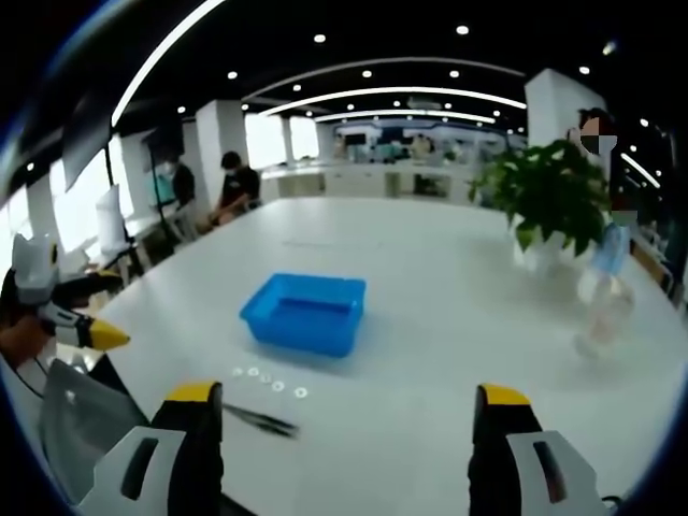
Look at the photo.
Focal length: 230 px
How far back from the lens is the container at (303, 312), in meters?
Estimated at 0.379m.
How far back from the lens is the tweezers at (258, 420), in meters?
Estimated at 0.214m.
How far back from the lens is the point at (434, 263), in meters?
Estimated at 0.501m.
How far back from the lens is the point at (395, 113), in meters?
Estimated at 4.361m.
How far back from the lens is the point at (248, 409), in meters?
Estimated at 0.227m.
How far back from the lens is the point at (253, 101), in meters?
Estimated at 3.092m.
